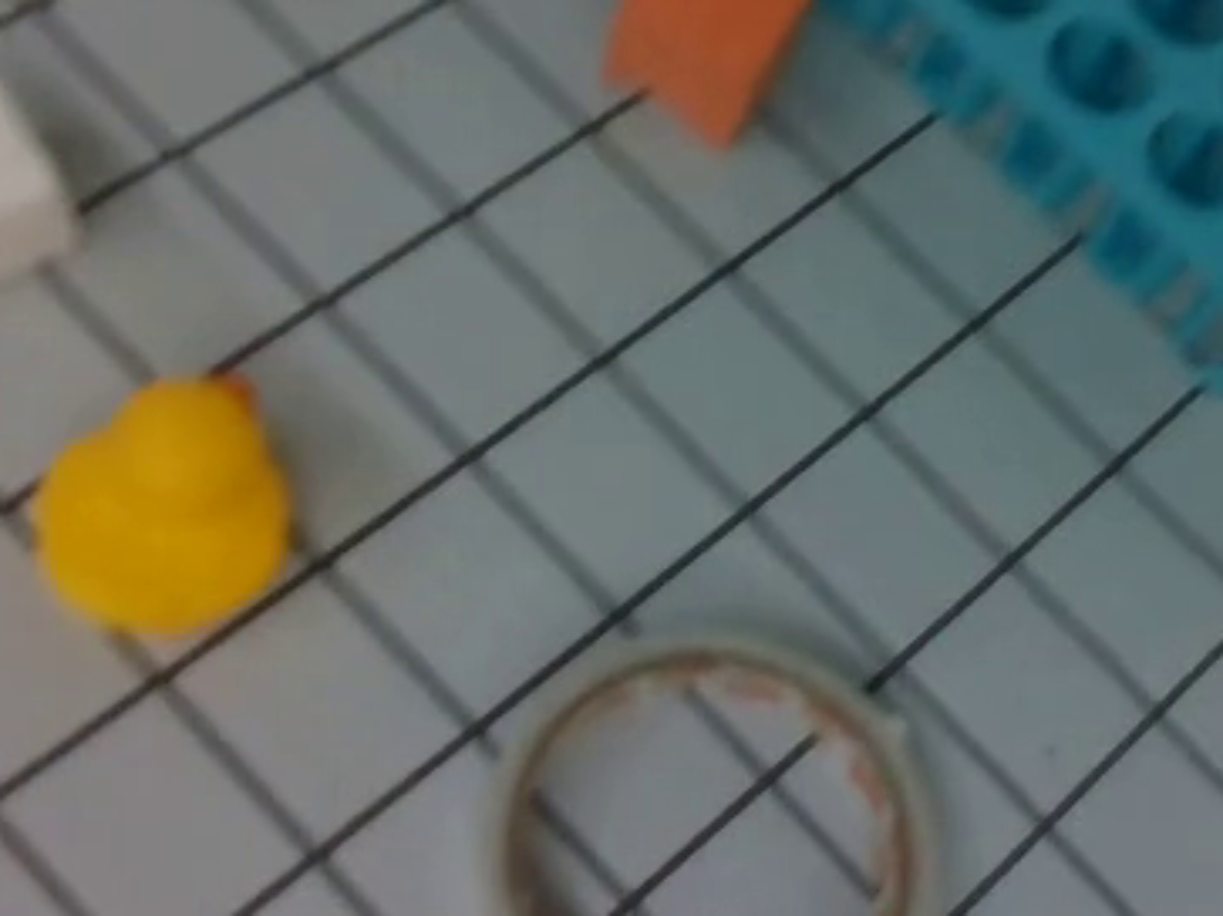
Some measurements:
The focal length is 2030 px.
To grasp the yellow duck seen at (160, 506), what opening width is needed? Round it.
Approximately 5 centimetres.
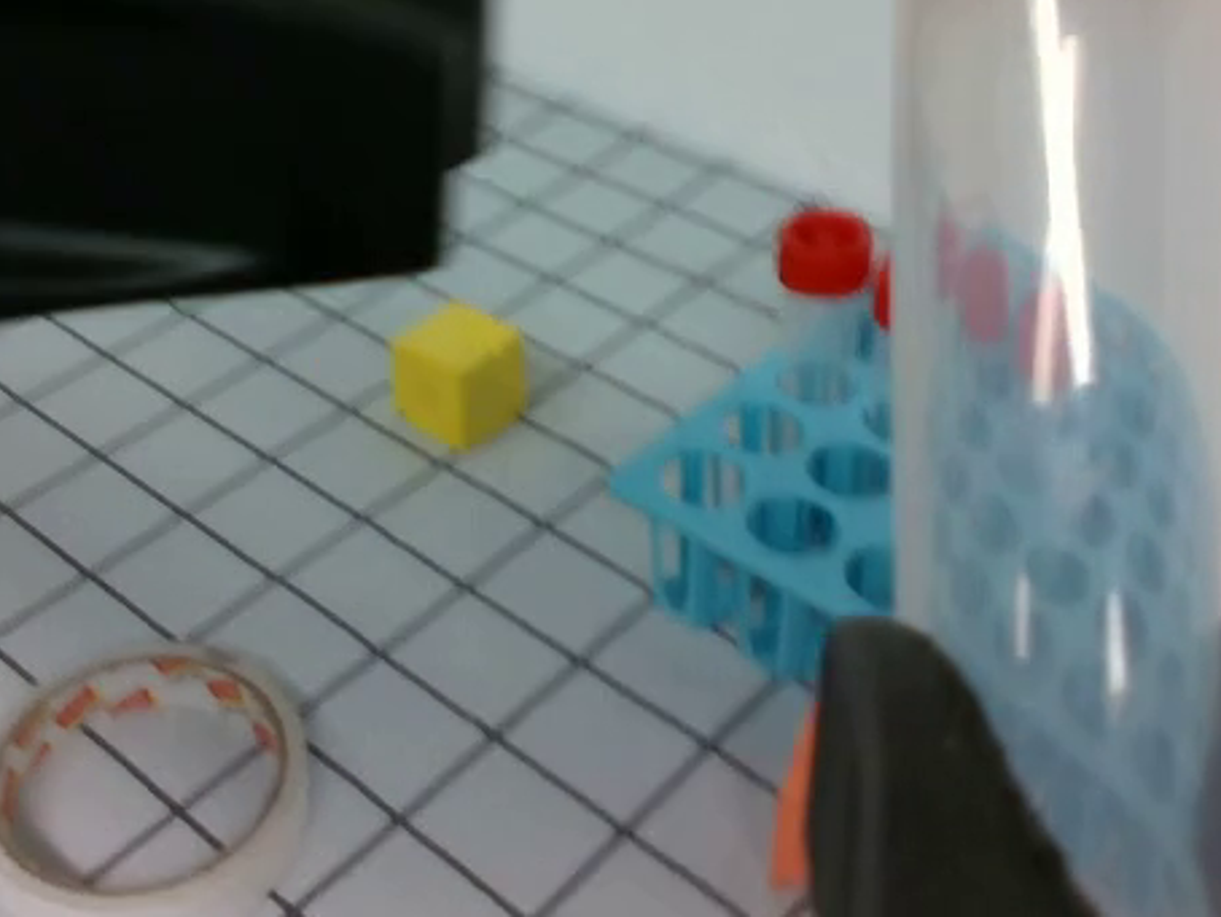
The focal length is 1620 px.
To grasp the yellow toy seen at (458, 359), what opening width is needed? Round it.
Approximately 5 centimetres.
